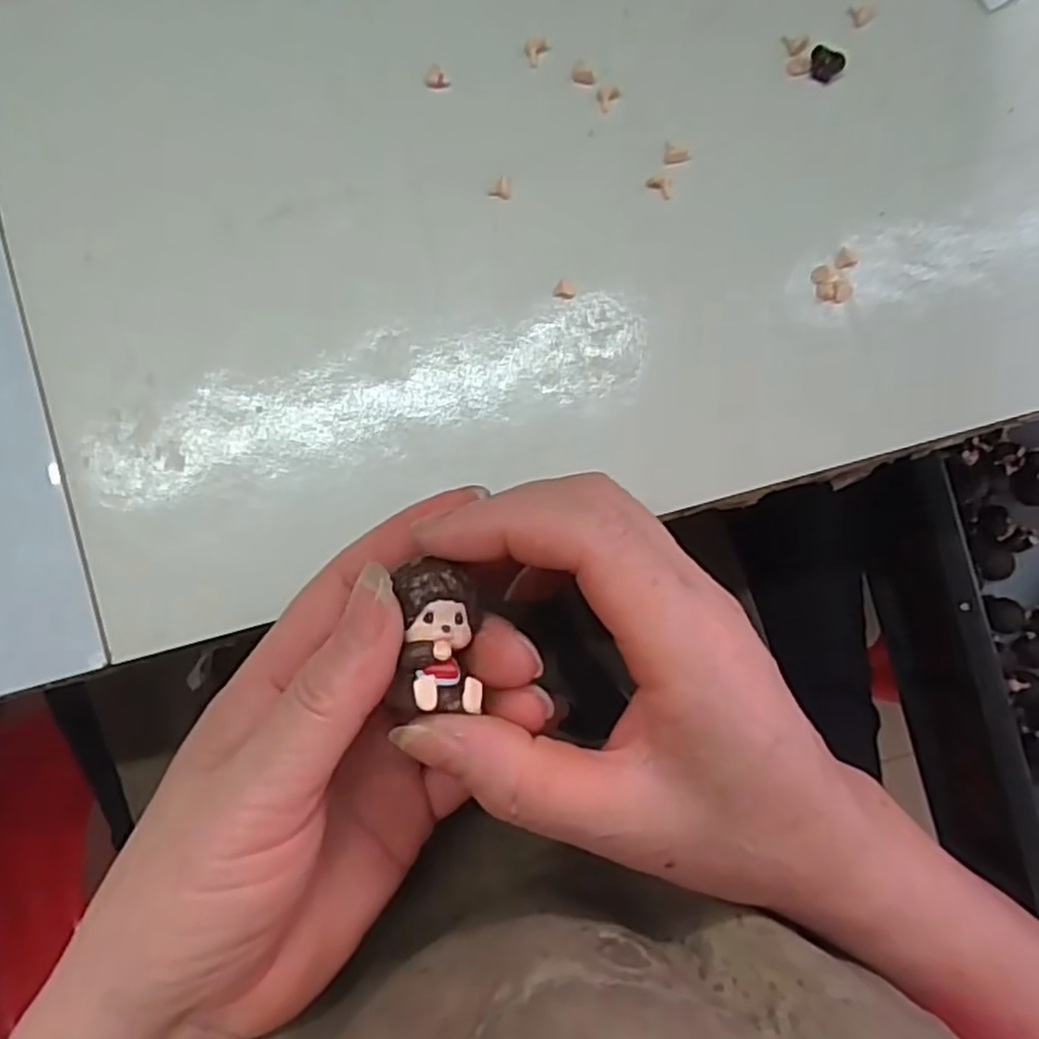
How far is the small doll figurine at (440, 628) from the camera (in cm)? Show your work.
Edge pixels: (426, 557), (433, 714)
True size ≈ 3.9 cm
Size in pixels = √((433 − 426)² + (714 − 557)²) = 157 px
Focal length ≈ 740 px
Depth = focal length × true size ÷ size in pixels = 740 × 3.9 ÷ 157 = 18.4 cm
